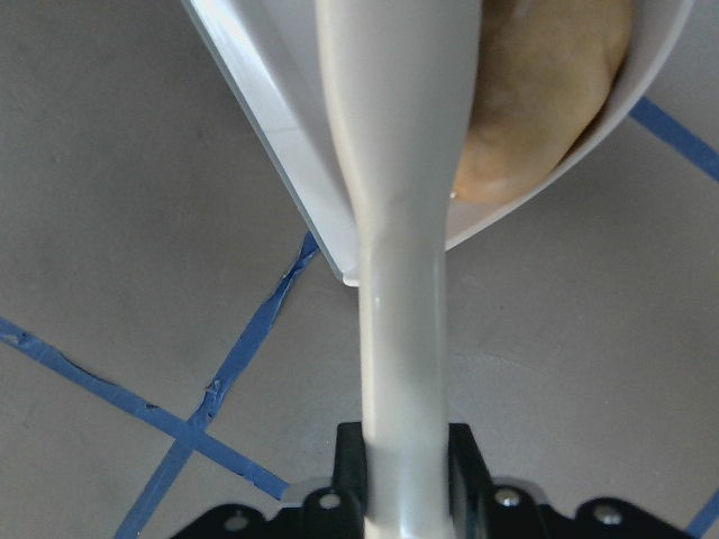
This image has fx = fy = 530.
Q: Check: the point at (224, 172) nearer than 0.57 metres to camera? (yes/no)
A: Yes.
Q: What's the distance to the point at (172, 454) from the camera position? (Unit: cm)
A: 27.9 centimetres.
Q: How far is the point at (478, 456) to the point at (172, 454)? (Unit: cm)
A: 20.0 centimetres.
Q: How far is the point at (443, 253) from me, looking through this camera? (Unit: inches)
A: 5.7 inches.
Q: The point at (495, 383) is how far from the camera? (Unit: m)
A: 0.274 metres.
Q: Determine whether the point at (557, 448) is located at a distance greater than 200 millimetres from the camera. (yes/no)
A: Yes.
